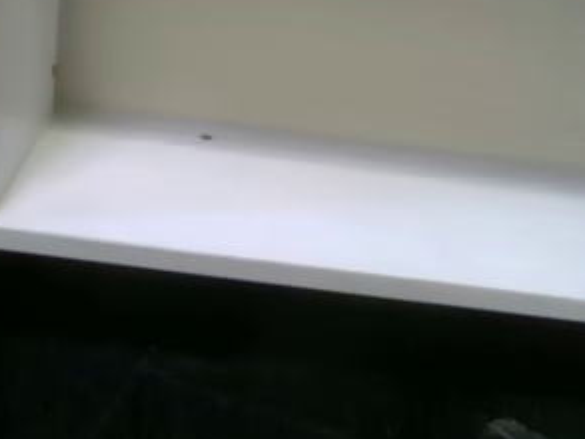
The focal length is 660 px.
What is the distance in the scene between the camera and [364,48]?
0.480 m

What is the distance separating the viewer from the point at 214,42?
1.519 feet

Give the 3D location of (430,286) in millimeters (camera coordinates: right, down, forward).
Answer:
(66, 33, 345)

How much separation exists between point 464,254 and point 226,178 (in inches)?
5.53

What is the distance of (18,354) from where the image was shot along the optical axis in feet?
1.154

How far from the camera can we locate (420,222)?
0.401 m

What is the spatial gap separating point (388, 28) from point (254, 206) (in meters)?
0.182

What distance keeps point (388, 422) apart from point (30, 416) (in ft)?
0.633

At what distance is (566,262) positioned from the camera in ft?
1.287

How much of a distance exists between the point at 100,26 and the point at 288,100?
14.6cm

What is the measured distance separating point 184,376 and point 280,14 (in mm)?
255

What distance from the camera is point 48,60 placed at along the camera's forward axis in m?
0.410

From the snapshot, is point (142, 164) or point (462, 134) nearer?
point (142, 164)

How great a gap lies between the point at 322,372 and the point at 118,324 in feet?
0.418

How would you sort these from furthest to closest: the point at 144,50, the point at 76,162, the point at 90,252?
the point at 144,50 → the point at 76,162 → the point at 90,252

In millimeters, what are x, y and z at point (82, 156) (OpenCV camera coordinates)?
(-131, -40, 393)

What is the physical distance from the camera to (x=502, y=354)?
46.1 centimetres

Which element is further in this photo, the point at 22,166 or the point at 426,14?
the point at 426,14

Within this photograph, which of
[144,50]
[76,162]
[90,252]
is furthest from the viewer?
[144,50]

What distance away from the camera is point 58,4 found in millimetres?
421

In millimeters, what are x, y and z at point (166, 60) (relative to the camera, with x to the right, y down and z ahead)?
(-91, -115, 464)

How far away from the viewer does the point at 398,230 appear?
15.20 inches

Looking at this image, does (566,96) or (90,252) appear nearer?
(90,252)
